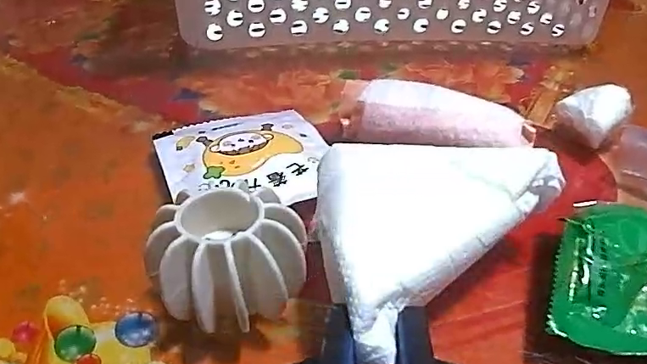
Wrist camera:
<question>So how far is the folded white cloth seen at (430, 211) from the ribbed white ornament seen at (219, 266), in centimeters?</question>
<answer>5cm or so.</answer>
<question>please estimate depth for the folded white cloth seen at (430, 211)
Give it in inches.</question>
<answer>Looks like 5in.</answer>
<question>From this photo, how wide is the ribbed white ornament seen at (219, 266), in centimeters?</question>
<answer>4cm or so.</answer>
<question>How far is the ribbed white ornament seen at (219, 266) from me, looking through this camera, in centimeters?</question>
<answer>Depth: 12cm.</answer>
